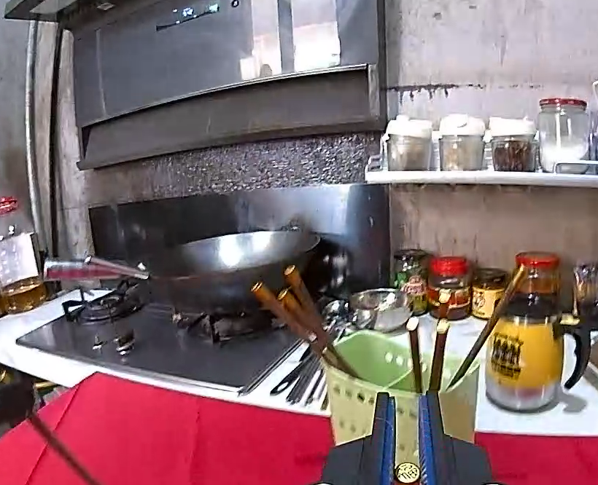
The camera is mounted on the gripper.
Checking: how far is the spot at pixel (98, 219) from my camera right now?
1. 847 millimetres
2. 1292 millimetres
2

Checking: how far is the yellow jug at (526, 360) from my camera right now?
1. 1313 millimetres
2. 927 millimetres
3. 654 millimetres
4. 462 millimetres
4

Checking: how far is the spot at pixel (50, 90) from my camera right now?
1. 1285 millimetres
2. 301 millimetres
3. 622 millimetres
1

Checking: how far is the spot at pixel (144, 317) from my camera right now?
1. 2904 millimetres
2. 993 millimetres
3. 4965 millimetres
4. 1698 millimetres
2

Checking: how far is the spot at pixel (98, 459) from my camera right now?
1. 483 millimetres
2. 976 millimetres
1

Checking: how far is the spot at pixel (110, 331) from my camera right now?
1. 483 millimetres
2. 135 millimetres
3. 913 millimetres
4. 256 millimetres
3

